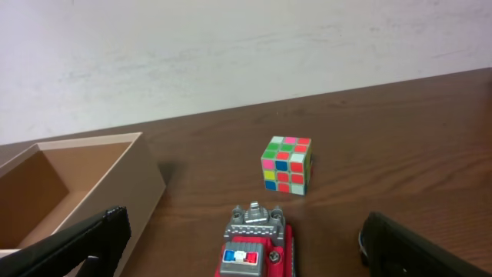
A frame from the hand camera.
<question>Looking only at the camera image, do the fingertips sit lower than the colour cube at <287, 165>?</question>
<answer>Yes.</answer>
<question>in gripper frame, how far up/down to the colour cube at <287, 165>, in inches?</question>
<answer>3.6 down</answer>
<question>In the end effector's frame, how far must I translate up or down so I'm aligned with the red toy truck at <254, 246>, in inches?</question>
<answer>3.1 down</answer>
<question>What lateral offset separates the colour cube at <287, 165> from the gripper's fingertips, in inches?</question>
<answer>2.1 to the right</answer>
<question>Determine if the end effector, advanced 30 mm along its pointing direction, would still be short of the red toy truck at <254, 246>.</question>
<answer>Yes.</answer>
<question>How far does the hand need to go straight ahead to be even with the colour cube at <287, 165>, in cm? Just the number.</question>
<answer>19.7</answer>
